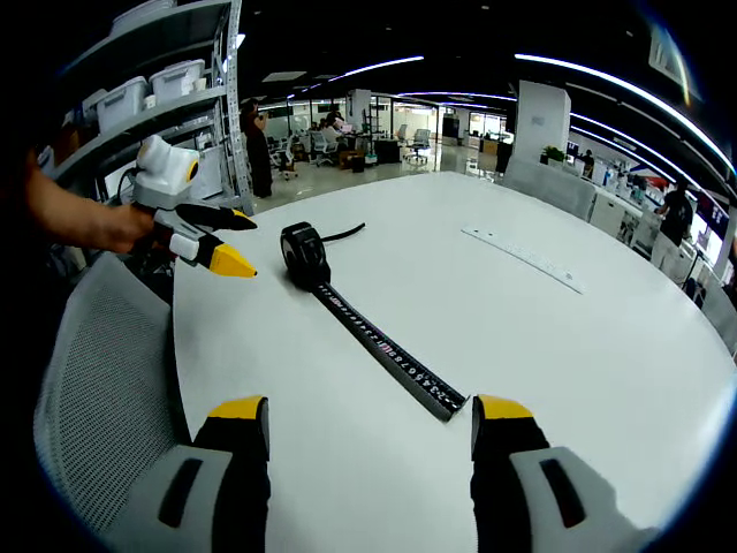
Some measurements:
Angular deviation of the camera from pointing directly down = 54°
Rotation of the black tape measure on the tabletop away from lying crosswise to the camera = 49°
